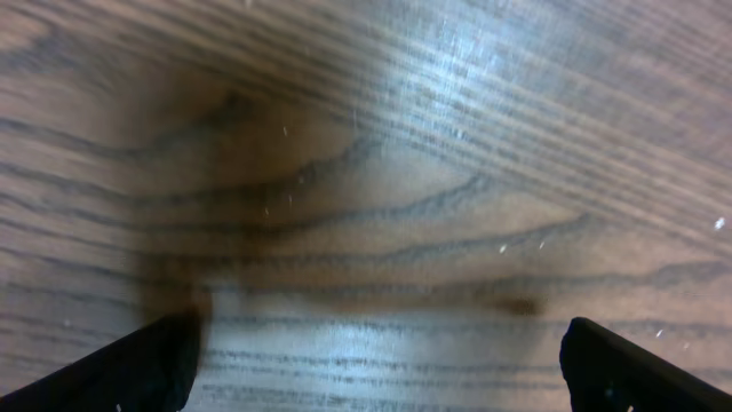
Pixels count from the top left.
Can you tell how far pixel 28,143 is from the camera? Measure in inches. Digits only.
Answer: 3.3
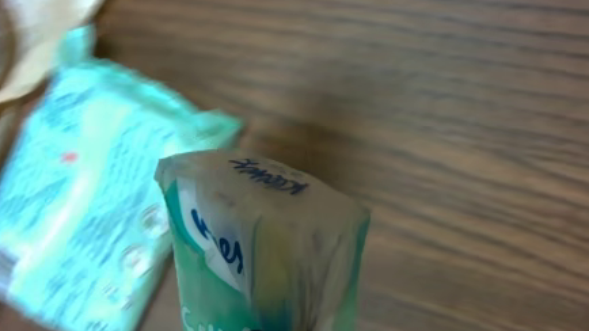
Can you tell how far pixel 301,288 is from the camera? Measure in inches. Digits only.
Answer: 3.1
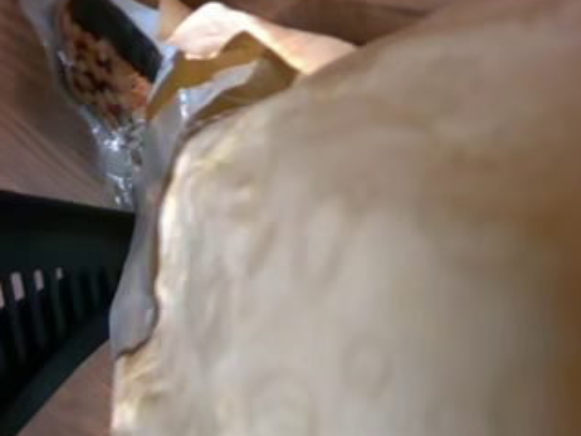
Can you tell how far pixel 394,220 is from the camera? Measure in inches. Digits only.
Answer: 2.9
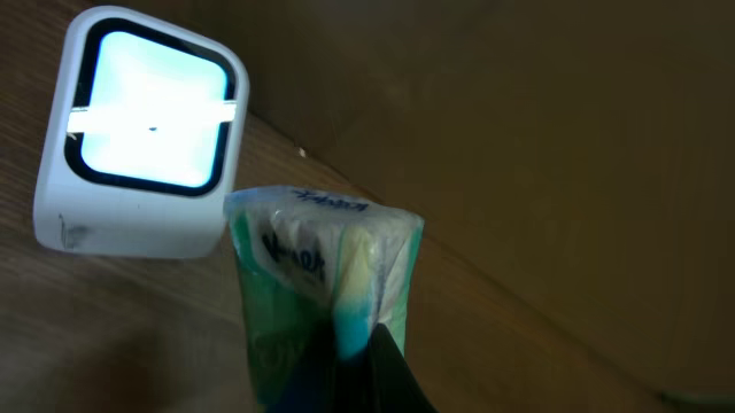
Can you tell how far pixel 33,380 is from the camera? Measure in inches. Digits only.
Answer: 7.2
